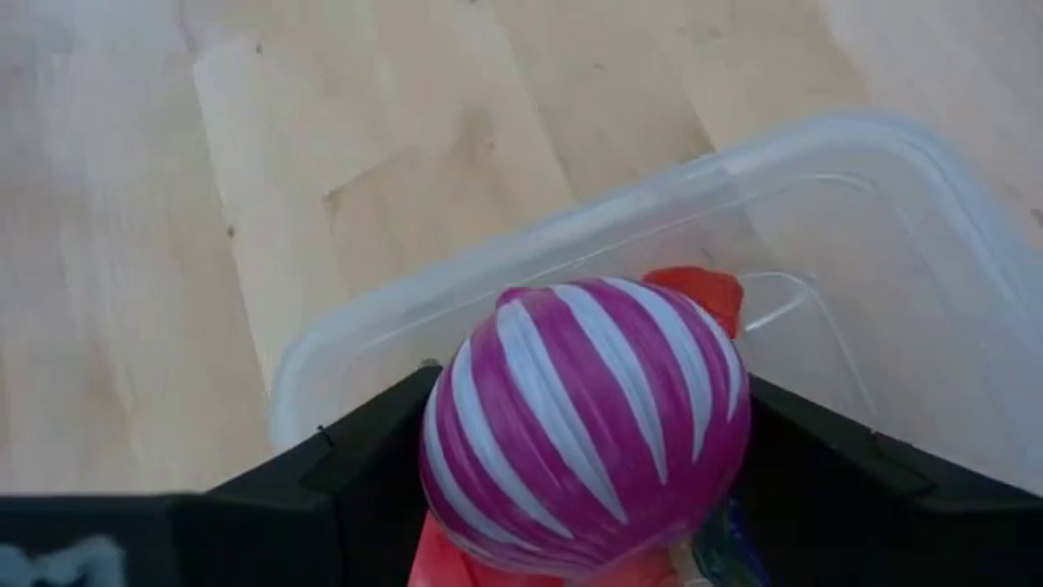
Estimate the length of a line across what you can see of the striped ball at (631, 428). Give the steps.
Actual span ≈ 4.8 cm
Edge pixels: (422, 428), (750, 428)
Apparent span = 750 − 422 = 328 px
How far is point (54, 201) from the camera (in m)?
0.260
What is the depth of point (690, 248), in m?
0.170
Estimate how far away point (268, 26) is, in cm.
23.9
